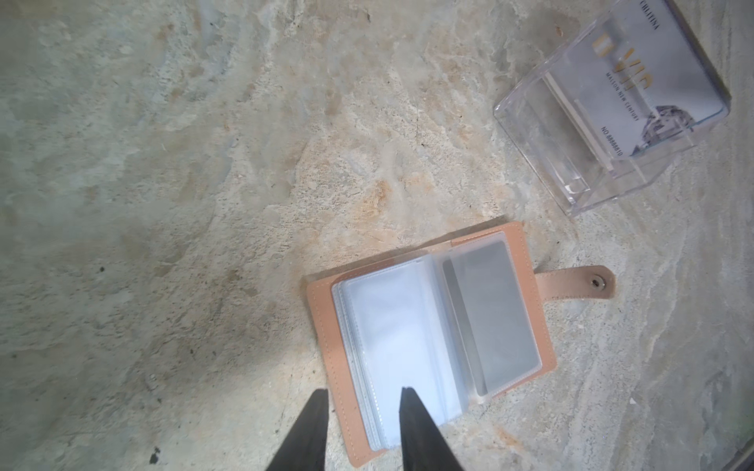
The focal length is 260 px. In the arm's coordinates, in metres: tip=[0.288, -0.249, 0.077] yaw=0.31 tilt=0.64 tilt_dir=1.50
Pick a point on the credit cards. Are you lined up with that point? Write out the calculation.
Credit cards: pixel (636, 81)
Spot straight below the gripper: (337, 352)
Offset right in the image ~ 0.186 m
Offset up in the image ~ 0.157 m
Image right, in the arm's axes = (cos(yaw), sin(yaw)) = (cos(0.31), sin(0.31)) = (0.952, 0.305)
Image up, in the arm's axes = (-sin(yaw), cos(yaw)) = (-0.305, 0.952)
Move = offset right * image right + offset up * image up = 0.186 * (0.952, 0.305) + 0.157 * (-0.305, 0.952) = (0.129, 0.206) m
New position = tip + move = (0.288, -0.249) + (0.129, 0.206) = (0.417, -0.043) m
Distance to move = sqrt(0.129**2 + 0.206**2) = 0.243 m
Lined up (within 0.02 m)? 0.243 >= 0.02, so no
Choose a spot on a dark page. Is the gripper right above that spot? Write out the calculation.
Dark page: pixel (494, 318)
Spot straight below the gripper: (337, 352)
Offset right in the image ~ 0.111 m
Offset up in the image ~ 0.014 m
Image right, in the arm's axes = (cos(yaw), sin(yaw)) = (cos(0.31), sin(0.31)) = (0.952, 0.305)
Image up, in the arm's axes = (-sin(yaw), cos(yaw)) = (-0.305, 0.952)
Move = offset right * image right + offset up * image up = 0.111 * (0.952, 0.305) + 0.014 * (-0.305, 0.952) = (0.101, 0.047) m
New position = tip + move = (0.288, -0.249) + (0.101, 0.047) = (0.389, -0.202) m
Distance to move = sqrt(0.101**2 + 0.047**2) = 0.111 m
Lined up (within 0.02 m)? 0.111 >= 0.02, so no
